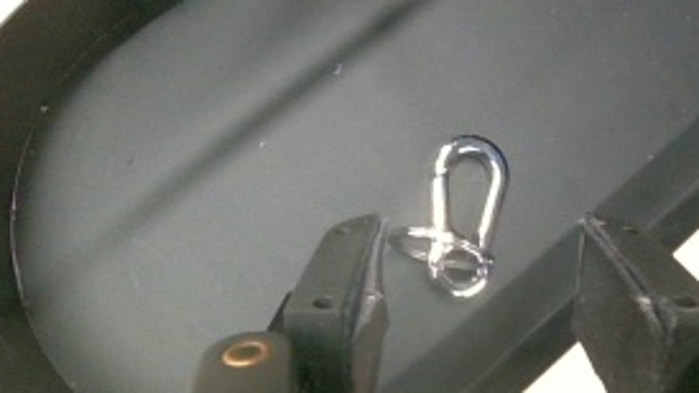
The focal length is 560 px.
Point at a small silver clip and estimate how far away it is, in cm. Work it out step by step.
Position in the image: (457, 256)
Edges: (430, 276), (499, 151)
Span in pixels = sqrt((499 - 430)**2 + (276 - 151)**2) = 143 px
Real span ~ 4.5 cm
Distance = focal length * real span / span in pixels = 560 * 4.5 / 143 = 17.6 cm
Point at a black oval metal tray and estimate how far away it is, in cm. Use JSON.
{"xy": [213, 100], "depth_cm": 16.4}
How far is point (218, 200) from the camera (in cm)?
16.0
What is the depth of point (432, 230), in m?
0.17
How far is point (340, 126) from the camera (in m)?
0.17
